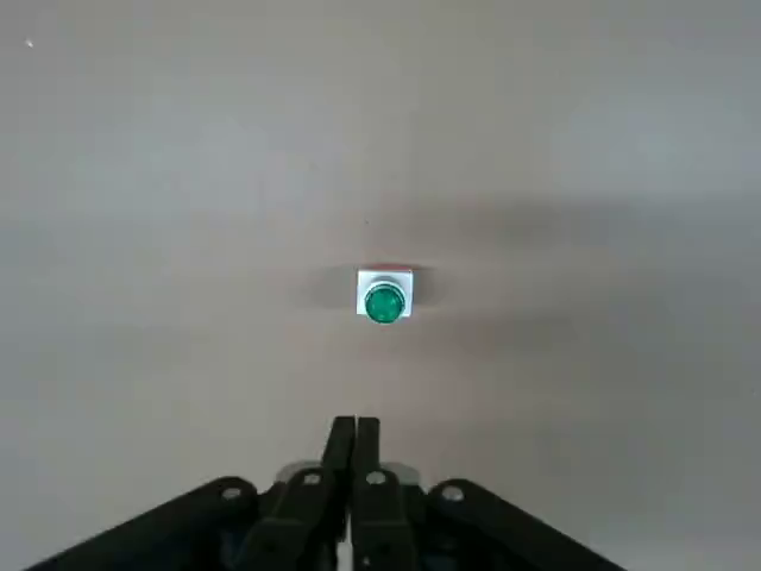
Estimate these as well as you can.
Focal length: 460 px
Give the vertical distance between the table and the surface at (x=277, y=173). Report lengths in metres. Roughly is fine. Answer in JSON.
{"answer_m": 0.00}
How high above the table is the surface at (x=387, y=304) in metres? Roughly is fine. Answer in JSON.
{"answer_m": 0.07}
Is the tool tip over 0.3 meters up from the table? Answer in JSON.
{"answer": false}
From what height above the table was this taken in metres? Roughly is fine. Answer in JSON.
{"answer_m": 0.35}
